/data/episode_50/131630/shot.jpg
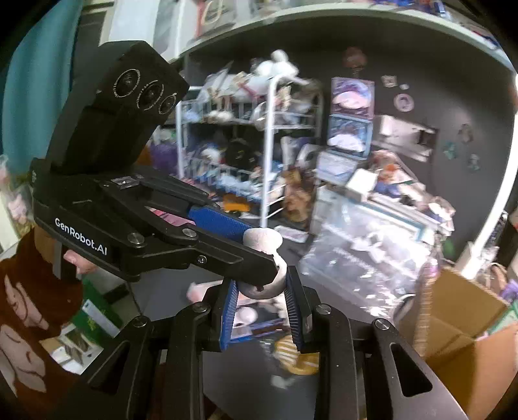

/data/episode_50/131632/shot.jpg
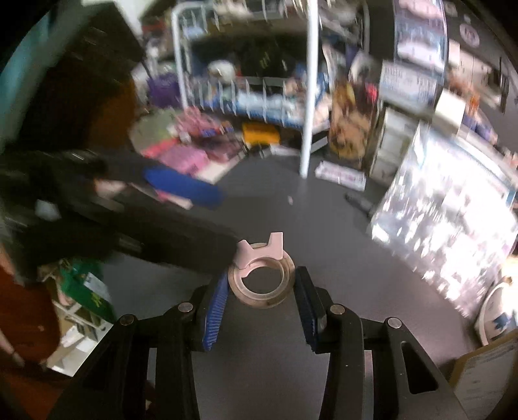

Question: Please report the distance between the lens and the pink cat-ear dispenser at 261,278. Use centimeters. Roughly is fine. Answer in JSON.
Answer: {"estimate_cm": 19}

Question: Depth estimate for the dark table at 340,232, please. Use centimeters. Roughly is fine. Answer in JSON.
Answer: {"estimate_cm": 23}

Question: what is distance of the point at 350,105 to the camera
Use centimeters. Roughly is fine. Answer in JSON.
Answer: {"estimate_cm": 26}

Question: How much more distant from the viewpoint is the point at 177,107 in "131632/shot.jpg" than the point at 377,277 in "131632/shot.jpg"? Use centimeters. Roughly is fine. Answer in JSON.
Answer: {"estimate_cm": 28}

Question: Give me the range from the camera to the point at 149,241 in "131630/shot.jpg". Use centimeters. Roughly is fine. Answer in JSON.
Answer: {"estimate_cm": 7}

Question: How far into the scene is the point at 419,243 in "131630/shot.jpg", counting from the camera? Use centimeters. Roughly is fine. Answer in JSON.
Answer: {"estimate_cm": 29}

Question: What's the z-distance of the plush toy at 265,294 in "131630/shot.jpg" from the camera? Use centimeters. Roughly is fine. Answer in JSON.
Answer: {"estimate_cm": 12}

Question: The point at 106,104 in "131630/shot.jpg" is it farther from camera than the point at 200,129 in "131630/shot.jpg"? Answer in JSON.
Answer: {"estimate": false}

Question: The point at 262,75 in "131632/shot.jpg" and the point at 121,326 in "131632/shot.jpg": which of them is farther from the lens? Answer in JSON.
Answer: {"estimate": "point at 262,75 in \"131632/shot.jpg\""}

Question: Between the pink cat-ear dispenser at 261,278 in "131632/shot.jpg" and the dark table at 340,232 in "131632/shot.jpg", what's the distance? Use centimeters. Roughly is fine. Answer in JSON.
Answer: {"estimate_cm": 11}

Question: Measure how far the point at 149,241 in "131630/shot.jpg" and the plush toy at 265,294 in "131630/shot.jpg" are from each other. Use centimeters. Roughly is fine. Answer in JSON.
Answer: {"estimate_cm": 8}

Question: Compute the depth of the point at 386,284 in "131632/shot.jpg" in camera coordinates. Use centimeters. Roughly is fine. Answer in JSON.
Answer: {"estimate_cm": 17}

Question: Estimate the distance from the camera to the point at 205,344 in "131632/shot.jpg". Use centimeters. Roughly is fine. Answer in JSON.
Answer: {"estimate_cm": 6}

